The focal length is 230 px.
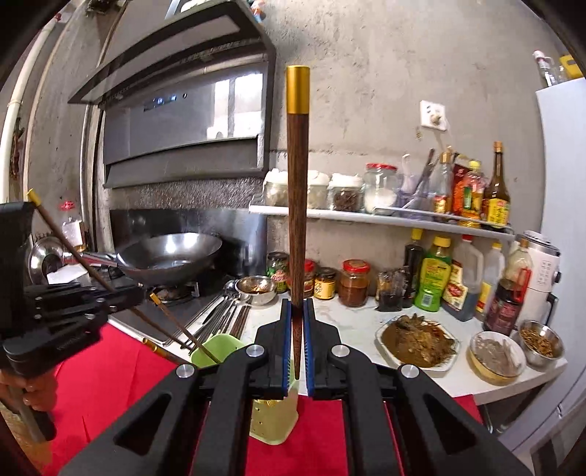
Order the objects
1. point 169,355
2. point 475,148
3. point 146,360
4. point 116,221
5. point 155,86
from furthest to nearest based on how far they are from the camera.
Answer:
point 116,221 > point 155,86 > point 475,148 > point 146,360 > point 169,355

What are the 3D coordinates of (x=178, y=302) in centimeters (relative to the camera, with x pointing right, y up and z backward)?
(-35.4, -15.7, -60.5)

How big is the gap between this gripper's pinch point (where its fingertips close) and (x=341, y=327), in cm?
48.7

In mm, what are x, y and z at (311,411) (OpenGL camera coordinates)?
(27, -277, -316)

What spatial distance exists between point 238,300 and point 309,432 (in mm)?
457

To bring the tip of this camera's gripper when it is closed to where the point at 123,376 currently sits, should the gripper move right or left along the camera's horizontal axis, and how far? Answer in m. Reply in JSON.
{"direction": "left", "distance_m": 0.360}

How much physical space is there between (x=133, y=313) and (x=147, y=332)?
11.3 cm

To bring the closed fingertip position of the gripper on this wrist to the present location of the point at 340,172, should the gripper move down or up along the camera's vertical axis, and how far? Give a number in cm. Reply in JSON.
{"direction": "up", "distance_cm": 27.1}

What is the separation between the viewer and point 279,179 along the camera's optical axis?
0.58 meters

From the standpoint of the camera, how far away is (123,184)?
79.4cm

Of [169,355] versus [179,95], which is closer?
[169,355]

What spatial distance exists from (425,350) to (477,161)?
526 millimetres

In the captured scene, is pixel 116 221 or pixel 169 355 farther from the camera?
pixel 116 221

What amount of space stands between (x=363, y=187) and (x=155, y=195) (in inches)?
32.11

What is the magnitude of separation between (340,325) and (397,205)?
0.35m

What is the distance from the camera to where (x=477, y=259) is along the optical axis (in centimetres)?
52.2

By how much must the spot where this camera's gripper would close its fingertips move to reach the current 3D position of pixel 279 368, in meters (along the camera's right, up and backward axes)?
(-0.007, -0.004, 0.059)

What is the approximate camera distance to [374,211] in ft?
1.78

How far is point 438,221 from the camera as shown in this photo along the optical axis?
20.31 inches

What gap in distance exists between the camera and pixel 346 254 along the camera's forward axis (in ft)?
2.34

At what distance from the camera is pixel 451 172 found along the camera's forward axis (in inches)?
19.58

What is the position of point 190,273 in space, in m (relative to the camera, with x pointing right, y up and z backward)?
(-0.284, -0.063, -0.563)

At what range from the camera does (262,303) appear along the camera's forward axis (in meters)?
0.65

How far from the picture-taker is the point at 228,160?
667 millimetres

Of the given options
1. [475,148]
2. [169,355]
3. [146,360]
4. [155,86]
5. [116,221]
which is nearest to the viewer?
[169,355]

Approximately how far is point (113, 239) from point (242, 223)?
2.825ft
